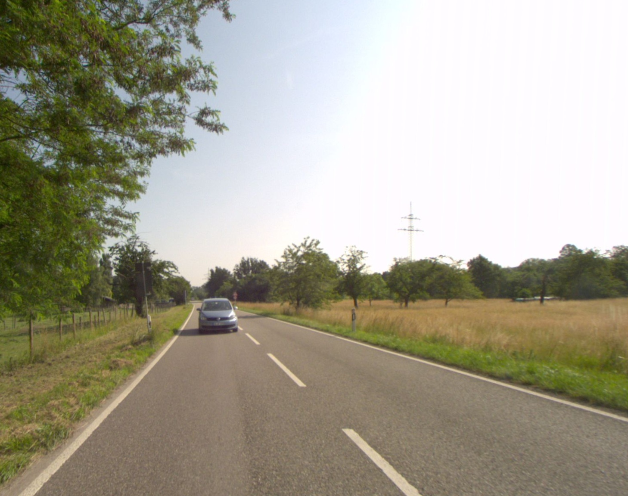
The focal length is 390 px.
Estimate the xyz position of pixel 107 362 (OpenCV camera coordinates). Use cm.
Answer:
(-568, 308, 958)

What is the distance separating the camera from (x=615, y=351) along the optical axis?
8.02 m

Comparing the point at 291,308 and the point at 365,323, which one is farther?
the point at 291,308

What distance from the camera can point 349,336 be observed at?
14.2 metres

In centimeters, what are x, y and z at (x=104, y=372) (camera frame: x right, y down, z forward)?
(-457, 267, 755)

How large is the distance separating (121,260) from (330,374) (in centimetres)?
2872

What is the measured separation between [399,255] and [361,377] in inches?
1844

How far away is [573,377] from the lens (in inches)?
295

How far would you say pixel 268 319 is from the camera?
2445 cm

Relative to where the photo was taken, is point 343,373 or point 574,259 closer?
point 343,373

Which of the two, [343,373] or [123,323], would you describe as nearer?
[343,373]

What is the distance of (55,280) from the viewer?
31.4ft

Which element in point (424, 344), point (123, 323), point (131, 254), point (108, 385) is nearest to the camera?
point (108, 385)

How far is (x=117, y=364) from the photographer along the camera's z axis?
8.32 meters

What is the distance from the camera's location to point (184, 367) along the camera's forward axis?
880 cm

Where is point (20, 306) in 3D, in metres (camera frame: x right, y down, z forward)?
(-6.25, 1.15, 7.13)

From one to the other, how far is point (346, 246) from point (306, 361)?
41076 mm

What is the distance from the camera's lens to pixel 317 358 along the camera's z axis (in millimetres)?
9944

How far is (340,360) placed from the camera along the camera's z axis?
9822 millimetres

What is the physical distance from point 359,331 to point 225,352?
5.93 meters

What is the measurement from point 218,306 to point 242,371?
11792 mm

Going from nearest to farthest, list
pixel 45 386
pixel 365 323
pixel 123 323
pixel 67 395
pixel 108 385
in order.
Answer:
pixel 67 395, pixel 108 385, pixel 45 386, pixel 365 323, pixel 123 323

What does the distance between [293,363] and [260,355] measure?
4.85 ft
